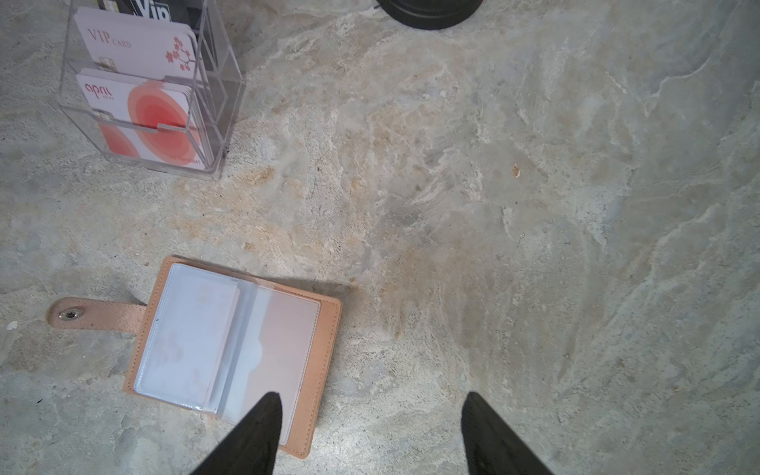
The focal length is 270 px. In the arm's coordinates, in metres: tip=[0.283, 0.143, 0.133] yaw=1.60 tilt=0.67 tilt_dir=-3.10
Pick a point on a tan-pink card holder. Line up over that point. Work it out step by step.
Tan-pink card holder: at (236, 335)
Going straight down, the gripper lands at: (371, 352)
Error right in the picture ≈ -0.110 m
Error up in the picture ≈ 0.012 m
Picture right, in the arm's axes = (cos(yaw), sin(yaw)) = (cos(1.60), sin(1.60)) = (-0.029, 1.000)
Picture up, in the arm's axes = (-sin(yaw), cos(yaw)) = (-1.000, -0.029)
Move = error right × picture right + error up × picture up = -0.110 × (-0.029, 1.000) + 0.012 × (-1.000, -0.029) = (-0.009, -0.110) m
Target = tip + move = (0.283, 0.143) + (-0.009, -0.110) = (0.274, 0.033) m
Length of the move = √((-0.009)² + (-0.110)²) = 0.110 m
Lined up already (within 0.02 m)? 0.110 ≥ 0.02, so no
